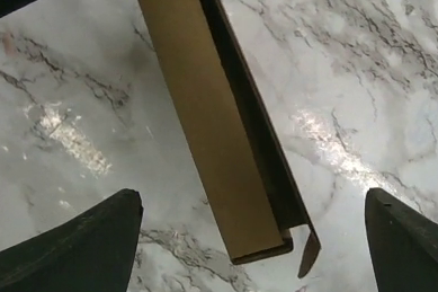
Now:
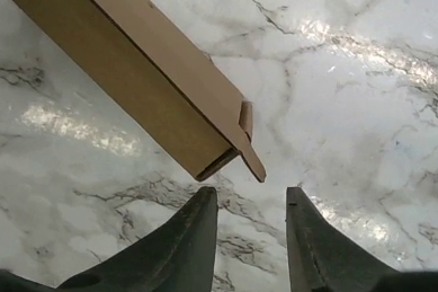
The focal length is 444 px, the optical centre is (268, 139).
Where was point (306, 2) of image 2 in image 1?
[374, 134]
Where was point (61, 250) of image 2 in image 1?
hidden
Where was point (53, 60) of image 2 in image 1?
[142, 92]
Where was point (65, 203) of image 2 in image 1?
hidden
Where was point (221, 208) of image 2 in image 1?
[227, 281]
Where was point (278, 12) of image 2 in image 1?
[348, 133]
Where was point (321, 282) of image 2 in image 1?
on the gripper
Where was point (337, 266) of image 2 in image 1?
on the gripper
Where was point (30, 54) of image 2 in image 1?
[125, 79]
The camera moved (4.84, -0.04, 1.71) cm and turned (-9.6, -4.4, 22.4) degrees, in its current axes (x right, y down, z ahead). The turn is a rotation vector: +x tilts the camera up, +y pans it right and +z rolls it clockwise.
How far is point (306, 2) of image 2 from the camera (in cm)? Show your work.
Match in image 1: (374, 134)
Lens distortion: small
Corrected for the turn = (374, 134) rotated by (9.6, 4.4, -22.4) degrees = (388, 11)
Parallax in x = 388 - 306 = 82 px
Pixels from centre = 388 - 268 = 120 px
Depth = (focal length * move right - pixels from centre * move ahead) / parallax = (444 * 4.84 - 120 * 1.71) / 82 = (2148.96 - 205.2) / 82 = 1943.76 / 82 = 23.7 cm
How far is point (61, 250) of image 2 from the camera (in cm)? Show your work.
Match in image 1: hidden, so can't triangulate
Depth by eye ≈ 25.4 cm
